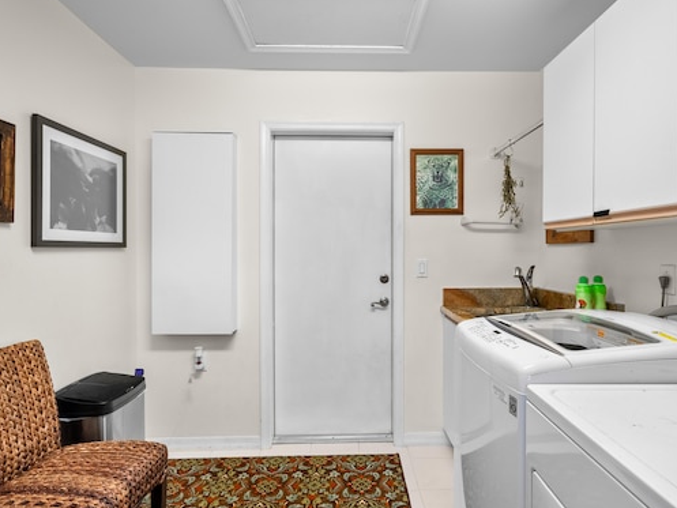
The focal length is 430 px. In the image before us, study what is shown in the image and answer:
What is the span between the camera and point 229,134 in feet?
8.31

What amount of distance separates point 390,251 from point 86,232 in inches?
64.8

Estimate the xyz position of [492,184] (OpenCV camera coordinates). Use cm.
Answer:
(95, -43, 264)

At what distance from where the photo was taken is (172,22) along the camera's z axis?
2.13 m

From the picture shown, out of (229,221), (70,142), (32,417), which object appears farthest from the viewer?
(229,221)

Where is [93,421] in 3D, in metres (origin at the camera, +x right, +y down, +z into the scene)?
(-1.02, 0.70, 1.88)

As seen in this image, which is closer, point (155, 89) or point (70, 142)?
point (70, 142)

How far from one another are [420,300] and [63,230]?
1.88 metres

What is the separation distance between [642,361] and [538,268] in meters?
1.63

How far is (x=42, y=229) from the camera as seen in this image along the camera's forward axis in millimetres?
1873

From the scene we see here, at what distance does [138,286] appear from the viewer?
2667 millimetres

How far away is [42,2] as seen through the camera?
190cm

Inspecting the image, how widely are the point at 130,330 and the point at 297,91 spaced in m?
1.72

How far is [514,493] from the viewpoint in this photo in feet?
3.55

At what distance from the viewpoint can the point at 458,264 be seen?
2.64 meters

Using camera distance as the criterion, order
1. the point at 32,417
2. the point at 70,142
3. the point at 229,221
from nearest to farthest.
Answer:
1. the point at 32,417
2. the point at 70,142
3. the point at 229,221

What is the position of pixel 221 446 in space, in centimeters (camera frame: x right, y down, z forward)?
(-70, 116, 266)

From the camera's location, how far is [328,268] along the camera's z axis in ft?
9.05

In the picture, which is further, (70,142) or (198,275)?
(198,275)

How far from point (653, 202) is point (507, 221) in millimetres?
1449

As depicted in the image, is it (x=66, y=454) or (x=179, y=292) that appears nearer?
(x=66, y=454)

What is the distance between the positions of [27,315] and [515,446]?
73.5 inches

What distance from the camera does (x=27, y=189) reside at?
184 centimetres
